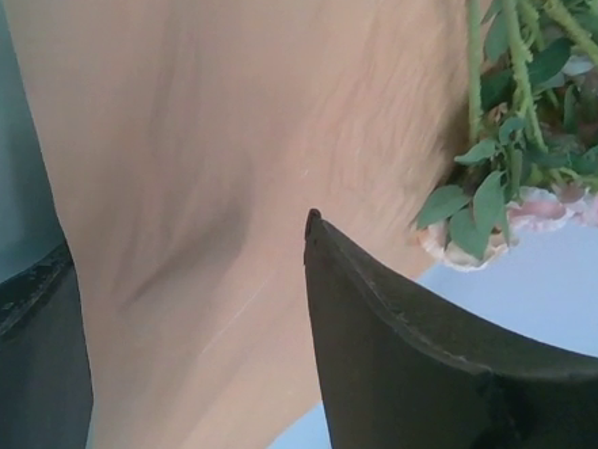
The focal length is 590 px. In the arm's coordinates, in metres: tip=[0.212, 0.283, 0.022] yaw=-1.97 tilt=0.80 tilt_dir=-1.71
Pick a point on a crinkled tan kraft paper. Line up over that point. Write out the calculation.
Crinkled tan kraft paper: pixel (235, 11)
Going straight down, the gripper lands at: (152, 186)
Error right in the picture: about 0.033 m
Error up in the picture: about 0.041 m
Picture right, in the arm's axes = (cos(yaw), sin(yaw)) = (cos(-1.97), sin(-1.97)) = (-0.389, -0.921)
Picture up, in the arm's axes = (-sin(yaw), cos(yaw)) = (0.921, -0.389)
Move = error right * picture right + error up * picture up = 0.033 * (-0.389, -0.921) + 0.041 * (0.921, -0.389) = (0.025, -0.046) m
New position = tip + move = (0.212, 0.283) + (0.025, -0.046) = (0.237, 0.237) m
Distance to move = sqrt(0.025^2 + (-0.046)^2) = 0.052 m
Lined up before moving (within 0.02 m)? 0.052 >= 0.02, so no
